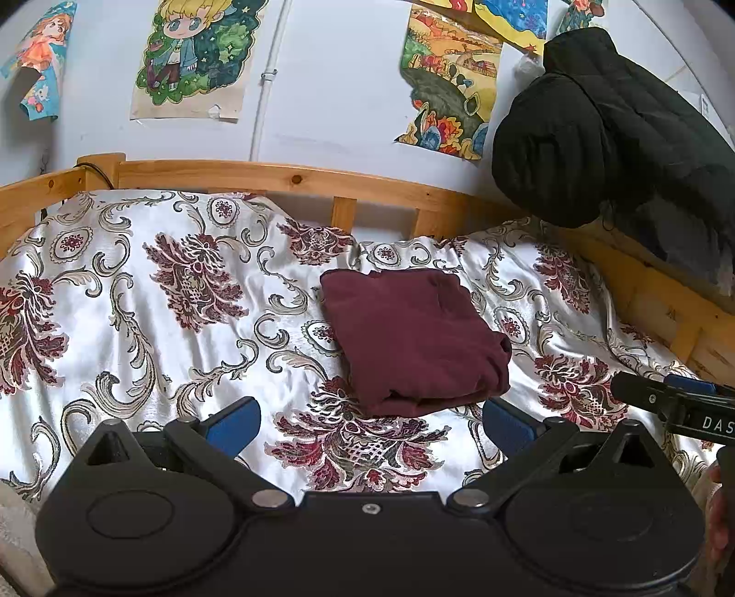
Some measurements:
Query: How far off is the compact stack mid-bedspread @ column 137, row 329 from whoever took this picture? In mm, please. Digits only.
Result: 306
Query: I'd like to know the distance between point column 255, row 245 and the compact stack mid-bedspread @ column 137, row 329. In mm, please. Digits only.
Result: 308
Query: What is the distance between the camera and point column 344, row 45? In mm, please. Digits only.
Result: 576
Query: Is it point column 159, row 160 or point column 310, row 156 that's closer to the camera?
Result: point column 159, row 160
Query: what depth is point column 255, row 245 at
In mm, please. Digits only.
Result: 577
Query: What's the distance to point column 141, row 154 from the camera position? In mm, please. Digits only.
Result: 557
